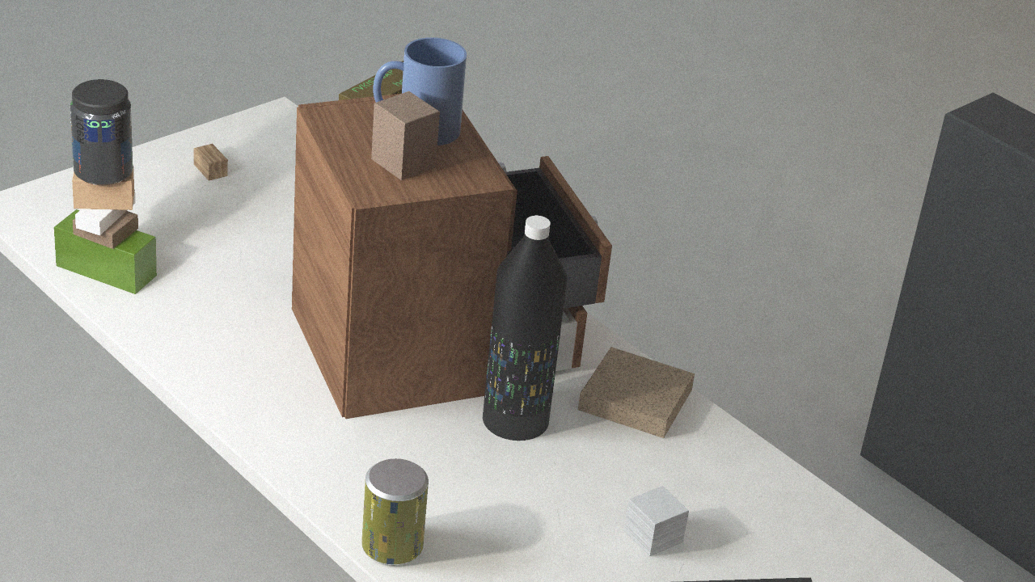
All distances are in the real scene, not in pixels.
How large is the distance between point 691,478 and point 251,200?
0.850m

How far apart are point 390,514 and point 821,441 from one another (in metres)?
1.931

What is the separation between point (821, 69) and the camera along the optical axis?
5.349 metres

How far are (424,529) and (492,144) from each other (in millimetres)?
2655

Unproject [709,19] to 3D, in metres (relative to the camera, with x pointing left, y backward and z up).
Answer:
(-0.552, -5.534, 0.779)

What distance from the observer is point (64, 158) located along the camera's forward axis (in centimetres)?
463.5

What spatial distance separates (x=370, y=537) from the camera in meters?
2.273

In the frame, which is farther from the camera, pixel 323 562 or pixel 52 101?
pixel 52 101

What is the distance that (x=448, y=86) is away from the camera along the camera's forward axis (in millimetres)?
2408

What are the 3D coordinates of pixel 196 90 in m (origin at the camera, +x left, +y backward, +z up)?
(0.826, -4.952, 0.516)

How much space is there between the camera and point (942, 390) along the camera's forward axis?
3739mm

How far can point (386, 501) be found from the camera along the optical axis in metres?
2.228

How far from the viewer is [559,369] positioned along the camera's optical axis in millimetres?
2613

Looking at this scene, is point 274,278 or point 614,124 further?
point 614,124

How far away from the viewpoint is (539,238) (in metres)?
2.352

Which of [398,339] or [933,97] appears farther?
[933,97]

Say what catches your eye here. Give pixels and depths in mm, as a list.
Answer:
- cube (656, 520): 2317 mm
- mug (433, 80): 2398 mm

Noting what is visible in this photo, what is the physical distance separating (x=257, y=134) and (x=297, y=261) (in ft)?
1.642
